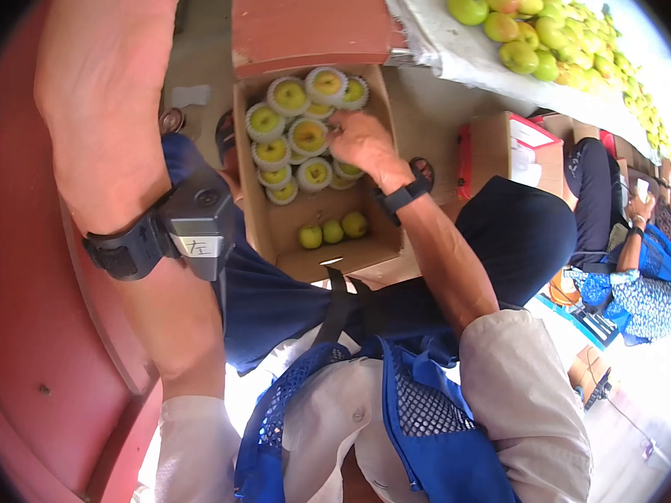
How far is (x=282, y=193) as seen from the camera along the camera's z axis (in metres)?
0.61

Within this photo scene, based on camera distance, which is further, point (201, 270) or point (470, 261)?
point (470, 261)

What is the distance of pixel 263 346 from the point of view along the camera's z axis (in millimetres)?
315

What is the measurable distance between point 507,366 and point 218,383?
0.30m

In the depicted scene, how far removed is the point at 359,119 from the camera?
326 mm

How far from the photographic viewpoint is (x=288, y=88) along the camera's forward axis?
413 millimetres

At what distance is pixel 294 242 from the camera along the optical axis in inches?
27.13

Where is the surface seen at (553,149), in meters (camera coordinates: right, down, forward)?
(0.673, -0.323, 0.534)

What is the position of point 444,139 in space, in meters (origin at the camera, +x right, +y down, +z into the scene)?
(0.347, -0.359, 0.715)

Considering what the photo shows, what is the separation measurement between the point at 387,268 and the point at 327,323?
47.3cm

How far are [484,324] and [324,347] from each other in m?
0.20

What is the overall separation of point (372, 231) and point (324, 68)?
0.41 meters

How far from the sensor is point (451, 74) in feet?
0.83

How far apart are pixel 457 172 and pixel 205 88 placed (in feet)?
2.63

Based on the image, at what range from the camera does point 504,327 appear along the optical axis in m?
0.24

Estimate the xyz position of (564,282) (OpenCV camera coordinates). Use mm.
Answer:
(810, 100, 632)

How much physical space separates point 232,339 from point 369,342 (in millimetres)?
177

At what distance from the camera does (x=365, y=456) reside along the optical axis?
18.4 cm

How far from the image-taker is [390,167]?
0.30 meters
